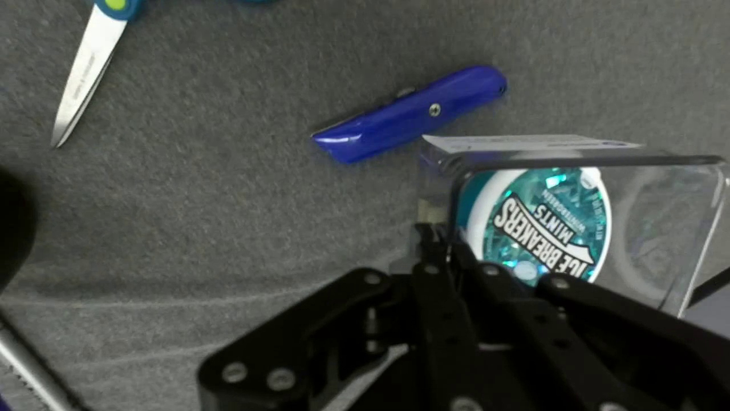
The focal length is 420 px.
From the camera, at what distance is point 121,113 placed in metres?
0.249

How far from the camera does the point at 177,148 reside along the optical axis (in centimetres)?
26.5

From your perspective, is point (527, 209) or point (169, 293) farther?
point (169, 293)

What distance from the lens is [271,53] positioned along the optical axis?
0.254 metres

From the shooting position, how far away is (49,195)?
259mm

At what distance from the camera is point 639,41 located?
1.048 ft

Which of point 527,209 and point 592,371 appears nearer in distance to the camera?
point 592,371

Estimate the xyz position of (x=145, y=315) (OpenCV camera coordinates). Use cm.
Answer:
(-16.5, 8.1, 31.3)

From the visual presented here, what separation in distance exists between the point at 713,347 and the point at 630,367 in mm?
18

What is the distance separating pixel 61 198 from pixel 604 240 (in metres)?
0.304

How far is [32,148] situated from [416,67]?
0.785 ft

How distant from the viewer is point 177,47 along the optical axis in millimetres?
240

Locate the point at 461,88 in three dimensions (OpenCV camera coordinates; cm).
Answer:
(6.2, -7.8, 27.4)

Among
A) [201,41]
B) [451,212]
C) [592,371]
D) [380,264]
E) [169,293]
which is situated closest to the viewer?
[592,371]

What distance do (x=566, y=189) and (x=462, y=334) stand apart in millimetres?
104

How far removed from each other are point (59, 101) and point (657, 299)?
0.336 meters

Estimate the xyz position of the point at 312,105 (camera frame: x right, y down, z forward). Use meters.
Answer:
(-0.035, -0.067, 0.275)

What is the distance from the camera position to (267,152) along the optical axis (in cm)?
28.1

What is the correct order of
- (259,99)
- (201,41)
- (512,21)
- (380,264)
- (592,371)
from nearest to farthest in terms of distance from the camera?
(592,371), (201,41), (259,99), (512,21), (380,264)

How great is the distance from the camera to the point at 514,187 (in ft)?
0.533

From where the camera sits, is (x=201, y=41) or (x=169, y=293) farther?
(x=169, y=293)

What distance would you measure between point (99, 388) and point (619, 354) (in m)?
0.379

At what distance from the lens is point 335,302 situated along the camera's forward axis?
10.8 centimetres
